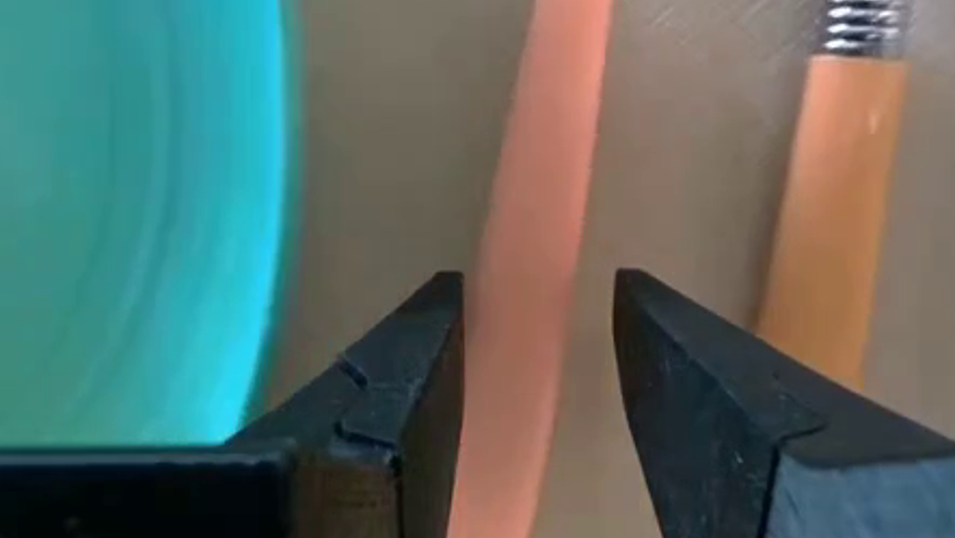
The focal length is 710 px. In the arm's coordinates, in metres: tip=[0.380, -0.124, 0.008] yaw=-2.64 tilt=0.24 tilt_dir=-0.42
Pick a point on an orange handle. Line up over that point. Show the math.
Orange handle: pixel (536, 158)
Where the gripper would land: (546, 288)
Offset right in the image ≈ -0.002 m
Offset up in the image ≈ 0.021 m
Image right, in the arm's axes = (cos(yaw), sin(yaw)) = (cos(-2.64), sin(-2.64)) = (-0.877, -0.481)
Image up, in the arm's axes = (-sin(yaw), cos(yaw)) = (0.481, -0.877)
Move = offset right × image right + offset up × image up = -0.002 × (-0.877, -0.481) + 0.021 × (0.481, -0.877) = (0.012, -0.017) m
Target = tip + move = (0.380, -0.124) + (0.012, -0.017) = (0.392, -0.141) m
Length of the move = √(0.012² + (-0.017)²) = 0.021 m
Lined up already (within 0.02 m)? 0.021 ≥ 0.02, so no
